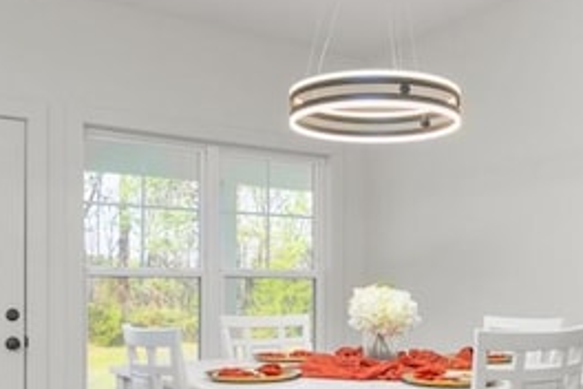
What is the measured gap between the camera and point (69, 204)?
13.5 ft

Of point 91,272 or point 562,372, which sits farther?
point 91,272

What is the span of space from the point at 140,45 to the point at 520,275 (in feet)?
7.69

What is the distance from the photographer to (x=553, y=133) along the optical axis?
3.78m

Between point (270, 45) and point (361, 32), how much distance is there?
54 cm

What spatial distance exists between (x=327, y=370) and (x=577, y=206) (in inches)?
69.7

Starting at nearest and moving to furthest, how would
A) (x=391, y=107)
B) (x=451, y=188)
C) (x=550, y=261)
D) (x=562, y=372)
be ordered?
(x=562, y=372) < (x=391, y=107) < (x=550, y=261) < (x=451, y=188)

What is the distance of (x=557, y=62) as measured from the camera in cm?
380

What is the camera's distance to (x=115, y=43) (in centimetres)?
433

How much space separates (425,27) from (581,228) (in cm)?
161

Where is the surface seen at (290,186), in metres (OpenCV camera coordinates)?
(0.00, -0.04, 4.89)

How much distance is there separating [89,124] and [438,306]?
2112 mm

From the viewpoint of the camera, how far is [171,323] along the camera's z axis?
171 inches

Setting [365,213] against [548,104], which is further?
[365,213]

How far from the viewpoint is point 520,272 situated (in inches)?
153

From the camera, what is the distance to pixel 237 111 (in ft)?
15.2

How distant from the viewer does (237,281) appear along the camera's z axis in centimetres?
460

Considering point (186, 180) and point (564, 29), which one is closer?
point (564, 29)

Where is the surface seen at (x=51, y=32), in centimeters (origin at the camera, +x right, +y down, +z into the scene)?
(-117, -78, 417)

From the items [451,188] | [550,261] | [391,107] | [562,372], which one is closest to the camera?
[562,372]

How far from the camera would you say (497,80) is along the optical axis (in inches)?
163

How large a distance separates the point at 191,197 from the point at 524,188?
1.85 metres

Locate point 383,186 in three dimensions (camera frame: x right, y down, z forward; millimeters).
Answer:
(586, -43, 4935)
